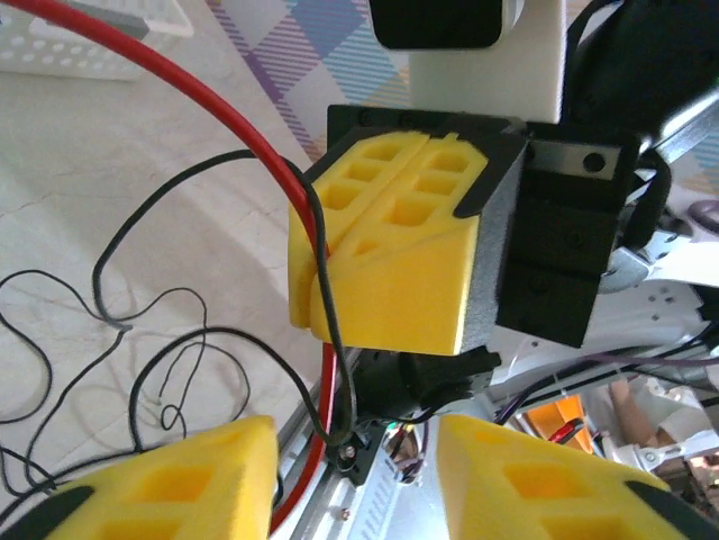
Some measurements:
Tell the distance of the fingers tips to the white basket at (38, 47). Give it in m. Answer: 0.366 meters.
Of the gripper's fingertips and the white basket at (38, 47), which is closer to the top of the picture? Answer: The white basket at (38, 47).
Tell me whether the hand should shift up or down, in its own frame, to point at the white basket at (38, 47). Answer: Up.
